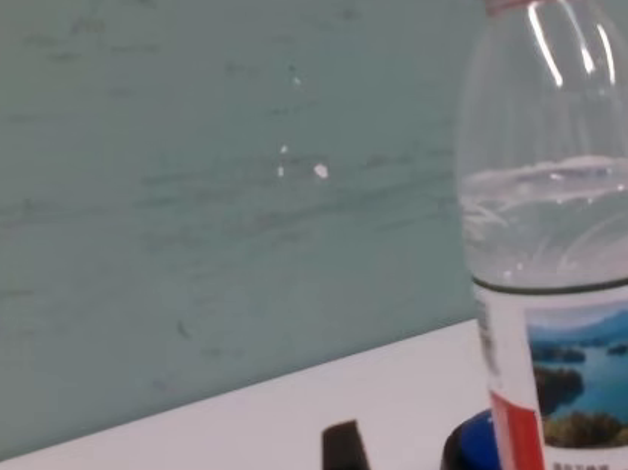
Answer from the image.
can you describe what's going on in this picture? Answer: a clear, partly filled bottle with a scenic label stands on the right side of the view. behind it is a scuffed grey-green surface with a few white specks, and below that is a plain white surface. a dark piece and something blue poke in at the bottom edge.
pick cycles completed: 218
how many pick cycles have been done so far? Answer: 218 pick cycles have been completed.
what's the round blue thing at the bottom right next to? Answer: the clear bottle
How far away does the spot at <244, 114> sit from the point where this was shot? (Unit: m) Number only. Answer: 0.536
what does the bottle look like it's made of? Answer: it looks like clear plastic.
